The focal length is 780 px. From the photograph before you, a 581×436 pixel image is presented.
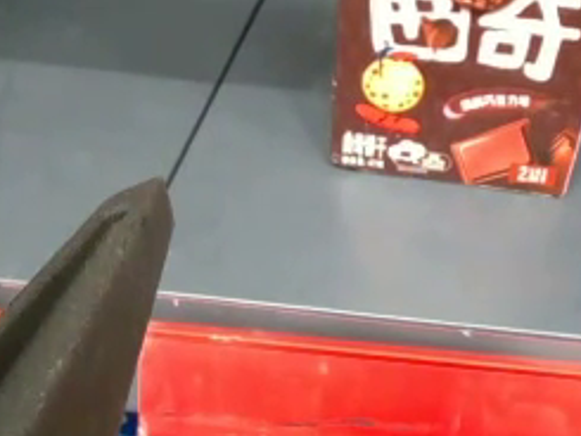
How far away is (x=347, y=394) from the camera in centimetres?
22.9

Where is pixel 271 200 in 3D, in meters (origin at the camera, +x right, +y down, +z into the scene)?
(-0.005, -0.006, 0.271)

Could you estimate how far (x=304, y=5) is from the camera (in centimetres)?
39.1

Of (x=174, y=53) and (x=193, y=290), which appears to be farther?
(x=174, y=53)

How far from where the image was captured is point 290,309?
23.2cm

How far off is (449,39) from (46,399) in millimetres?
196

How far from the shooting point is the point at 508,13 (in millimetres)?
237

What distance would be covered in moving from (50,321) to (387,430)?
155 mm

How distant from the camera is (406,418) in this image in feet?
0.748

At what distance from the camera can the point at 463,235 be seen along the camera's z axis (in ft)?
0.836

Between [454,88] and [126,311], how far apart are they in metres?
0.175

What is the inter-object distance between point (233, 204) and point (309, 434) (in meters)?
0.082

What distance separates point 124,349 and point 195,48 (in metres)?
0.265

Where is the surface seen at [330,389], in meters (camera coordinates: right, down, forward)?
(0.013, 0.051, 0.229)

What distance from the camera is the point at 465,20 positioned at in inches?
9.54

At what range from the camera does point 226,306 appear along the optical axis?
0.775 ft

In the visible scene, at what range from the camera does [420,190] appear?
27.5cm

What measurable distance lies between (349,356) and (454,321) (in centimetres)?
3.3

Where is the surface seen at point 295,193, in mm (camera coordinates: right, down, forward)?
(3, -9, 275)

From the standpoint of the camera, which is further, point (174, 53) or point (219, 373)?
point (174, 53)
